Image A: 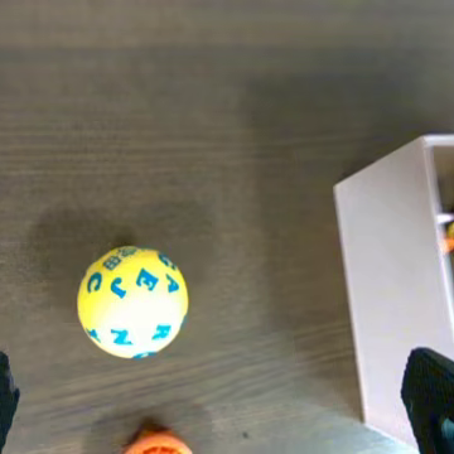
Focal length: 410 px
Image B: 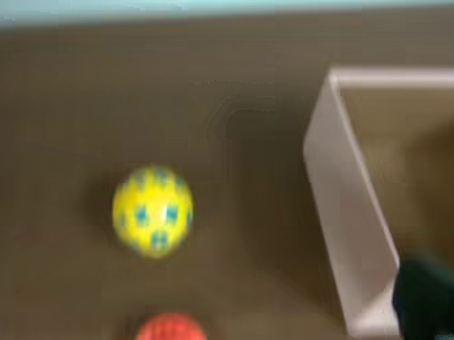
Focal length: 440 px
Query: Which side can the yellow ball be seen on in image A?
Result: left
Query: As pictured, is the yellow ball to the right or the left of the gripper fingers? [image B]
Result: left
